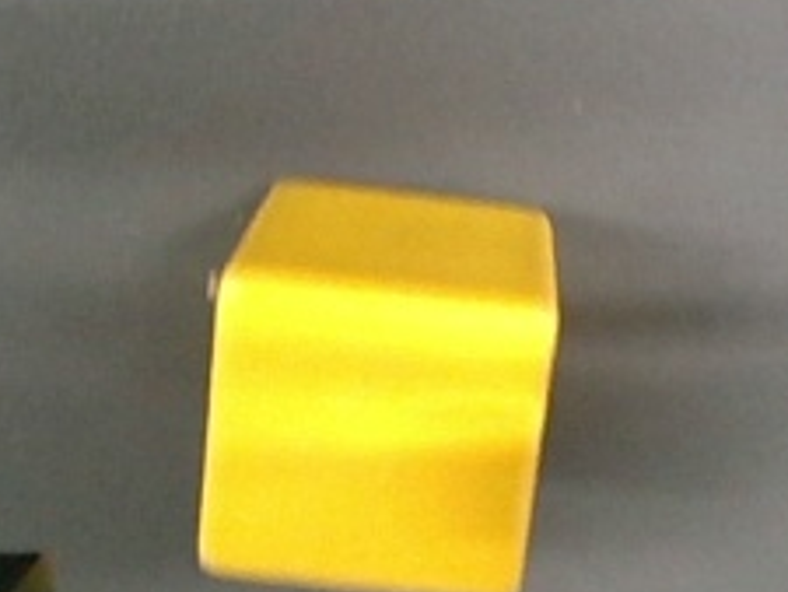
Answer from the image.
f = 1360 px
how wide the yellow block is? 4.9 cm
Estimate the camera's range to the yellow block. 19.5 cm
